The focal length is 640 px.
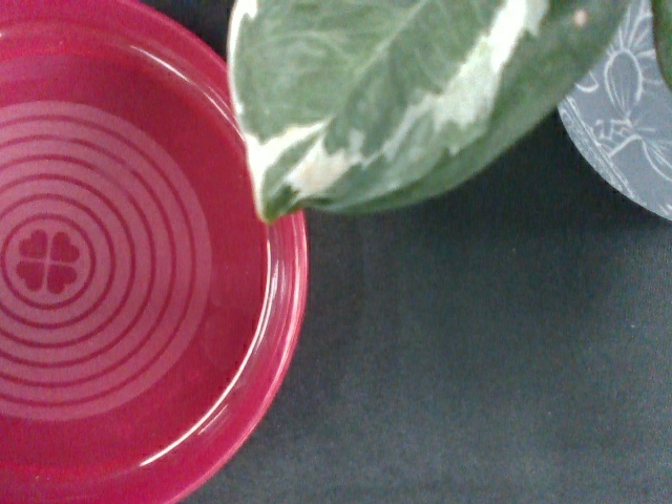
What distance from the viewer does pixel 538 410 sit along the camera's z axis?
228 mm

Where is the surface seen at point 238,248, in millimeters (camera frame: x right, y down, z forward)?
(-35, -2, 226)

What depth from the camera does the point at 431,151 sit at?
2.89 inches

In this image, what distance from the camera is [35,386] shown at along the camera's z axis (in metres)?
0.228

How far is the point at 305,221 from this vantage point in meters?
0.209

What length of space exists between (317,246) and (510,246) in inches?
2.71

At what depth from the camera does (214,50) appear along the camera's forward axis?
22.6cm

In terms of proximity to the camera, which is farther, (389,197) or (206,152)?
(206,152)

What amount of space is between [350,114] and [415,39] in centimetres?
1.2

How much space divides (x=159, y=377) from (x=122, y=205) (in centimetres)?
6.2

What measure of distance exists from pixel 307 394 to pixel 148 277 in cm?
7.0

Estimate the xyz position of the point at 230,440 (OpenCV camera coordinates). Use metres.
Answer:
(-0.036, 0.062, 0.213)

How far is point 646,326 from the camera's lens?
0.227 metres

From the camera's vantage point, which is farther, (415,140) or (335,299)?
(335,299)

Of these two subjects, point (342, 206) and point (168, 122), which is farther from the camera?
point (168, 122)

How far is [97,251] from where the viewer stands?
0.745ft

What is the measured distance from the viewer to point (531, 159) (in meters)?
0.228

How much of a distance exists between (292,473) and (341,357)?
0.147 feet

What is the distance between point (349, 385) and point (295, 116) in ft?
0.521

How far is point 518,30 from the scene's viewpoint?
0.069 m

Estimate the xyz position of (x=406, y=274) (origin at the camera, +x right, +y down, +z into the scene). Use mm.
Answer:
(25, 8, 228)
